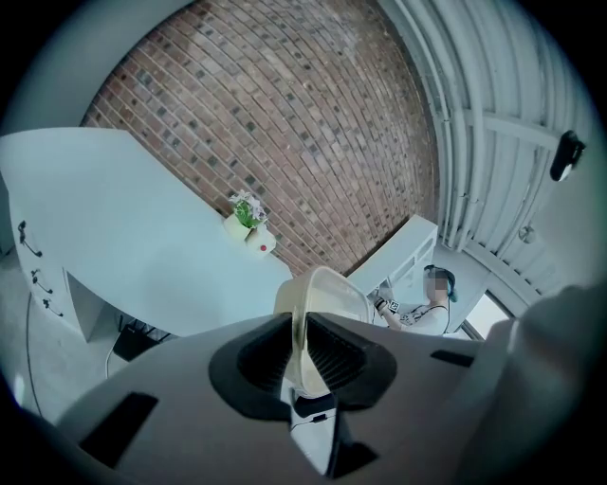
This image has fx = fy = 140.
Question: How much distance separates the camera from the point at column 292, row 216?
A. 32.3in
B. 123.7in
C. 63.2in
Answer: A.

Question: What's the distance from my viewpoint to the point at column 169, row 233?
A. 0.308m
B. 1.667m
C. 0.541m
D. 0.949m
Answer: A.

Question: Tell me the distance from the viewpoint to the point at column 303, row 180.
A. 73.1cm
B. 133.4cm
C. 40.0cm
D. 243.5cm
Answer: A.

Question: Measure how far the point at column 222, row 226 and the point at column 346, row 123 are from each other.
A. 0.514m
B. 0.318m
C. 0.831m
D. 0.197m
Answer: C.

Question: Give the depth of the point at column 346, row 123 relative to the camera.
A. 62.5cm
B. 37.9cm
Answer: A.

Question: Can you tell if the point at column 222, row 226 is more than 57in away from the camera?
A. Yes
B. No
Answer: B.

